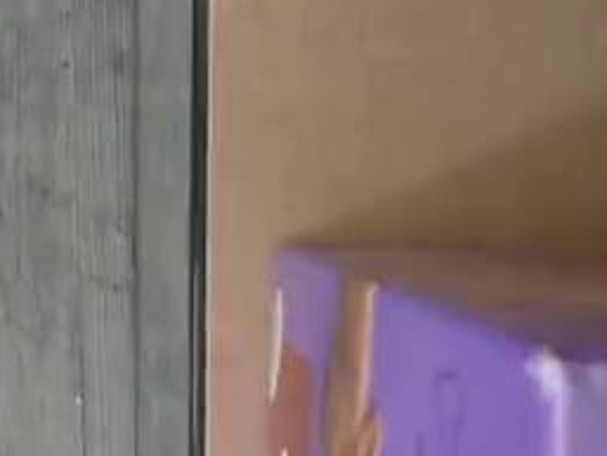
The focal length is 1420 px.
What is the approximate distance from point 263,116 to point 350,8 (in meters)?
0.029

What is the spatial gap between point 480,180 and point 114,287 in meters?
0.109

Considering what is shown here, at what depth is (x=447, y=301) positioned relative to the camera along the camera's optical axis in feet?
0.484

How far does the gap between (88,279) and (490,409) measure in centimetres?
25.8

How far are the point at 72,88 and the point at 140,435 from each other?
9.1 centimetres

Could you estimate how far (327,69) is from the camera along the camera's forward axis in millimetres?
300

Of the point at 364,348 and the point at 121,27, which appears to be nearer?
the point at 364,348

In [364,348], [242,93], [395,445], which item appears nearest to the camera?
[395,445]

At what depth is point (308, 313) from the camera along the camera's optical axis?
22.9 centimetres

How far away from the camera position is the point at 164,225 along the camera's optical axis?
36.6 cm

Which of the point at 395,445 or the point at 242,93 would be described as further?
the point at 242,93

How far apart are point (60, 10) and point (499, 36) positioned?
12.0 centimetres

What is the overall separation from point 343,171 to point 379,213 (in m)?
0.012

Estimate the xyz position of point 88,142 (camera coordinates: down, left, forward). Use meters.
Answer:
(-0.022, 0.055, 0.363)

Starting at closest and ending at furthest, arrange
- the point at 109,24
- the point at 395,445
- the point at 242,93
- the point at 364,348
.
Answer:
the point at 395,445 → the point at 364,348 → the point at 242,93 → the point at 109,24

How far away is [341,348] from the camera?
7.61 inches

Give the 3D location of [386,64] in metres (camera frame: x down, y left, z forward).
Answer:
(-0.034, -0.017, 0.301)

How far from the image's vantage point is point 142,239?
1.200 ft

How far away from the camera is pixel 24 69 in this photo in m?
0.360

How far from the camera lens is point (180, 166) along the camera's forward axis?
14.44 inches

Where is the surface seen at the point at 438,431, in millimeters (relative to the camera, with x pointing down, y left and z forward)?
(19, -13, 134)

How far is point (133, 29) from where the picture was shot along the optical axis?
364 millimetres

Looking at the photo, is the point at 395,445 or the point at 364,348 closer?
the point at 395,445
